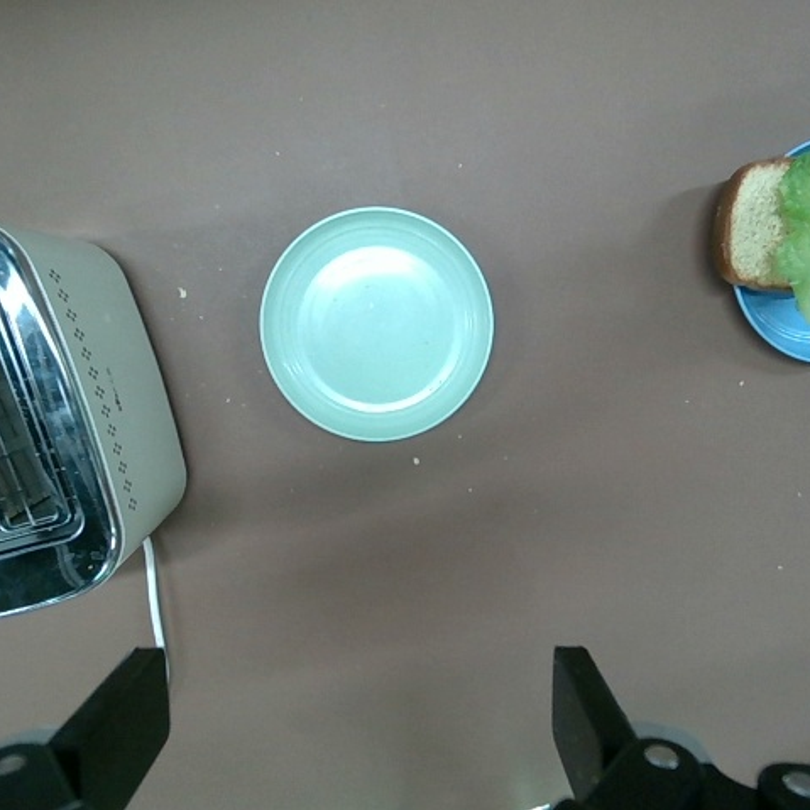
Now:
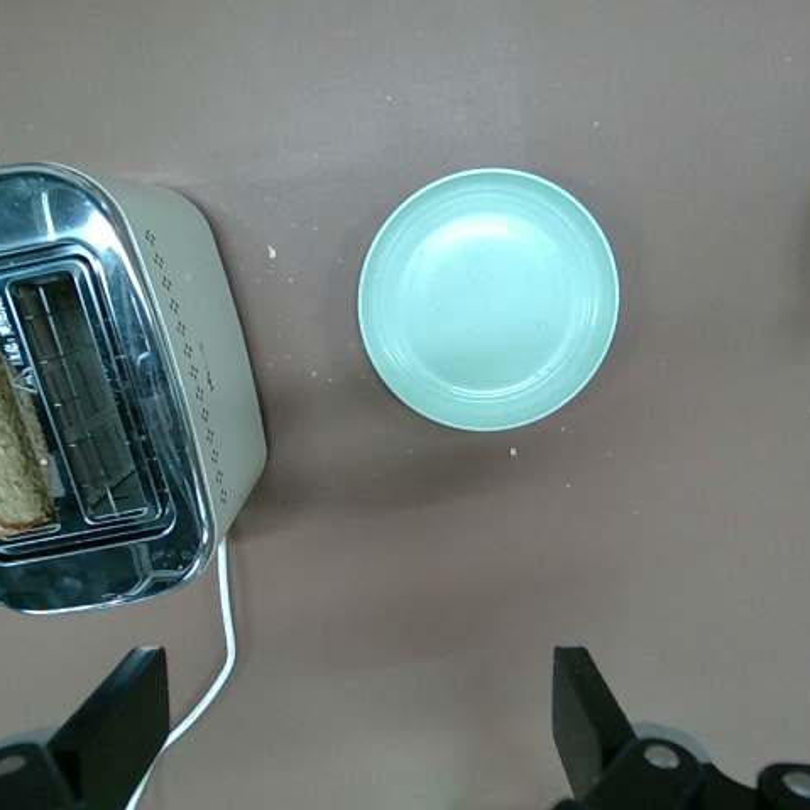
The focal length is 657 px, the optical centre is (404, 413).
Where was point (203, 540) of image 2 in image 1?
[112, 542]
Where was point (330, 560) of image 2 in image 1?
[255, 576]
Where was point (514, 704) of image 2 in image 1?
[442, 706]
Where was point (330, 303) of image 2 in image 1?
[238, 335]
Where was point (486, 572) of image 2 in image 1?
[402, 577]
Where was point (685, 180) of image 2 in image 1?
[543, 209]
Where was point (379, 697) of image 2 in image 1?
[312, 709]
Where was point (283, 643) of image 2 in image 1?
[216, 661]
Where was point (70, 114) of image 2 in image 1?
out of view
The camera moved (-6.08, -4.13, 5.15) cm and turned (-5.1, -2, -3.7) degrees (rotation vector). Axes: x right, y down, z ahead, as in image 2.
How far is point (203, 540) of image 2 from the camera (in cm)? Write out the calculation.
Match in image 1: (112, 542)
Lens distortion: small
Corrected for the turn = (112, 542) rotated by (5.1, 2, 3.7) degrees = (137, 463)
Shift in y = 463 - 540 = -77 px
Pixels from centre = 463 - 413 = 50 px
Depth = (focal length * move down - pixels from centre * move ahead) / shift = (657 * (-4.13) - 50 * 5.15) / (-77) = (-2713.41 - 257.5) / (-77) = -2970.91 / (-77) = 38.6 cm
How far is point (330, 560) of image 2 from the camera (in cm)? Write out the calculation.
Match in image 1: (255, 576)
Lens distortion: small
Corrected for the turn = (255, 576) rotated by (5.1, 2, 3.7) degrees = (273, 505)
Shift in x = 273 - 330 = -57 px
Pixels from centre = 273 - 404 = -131 px
Depth = (focal length * move right - pixels from centre * move ahead) / shift = (657 * (-6.08) - (-131) * 5.15) / (-57) = (-3994.56 - (-674.65)) / (-57) = -3319.91 / (-57) = 58.2 cm
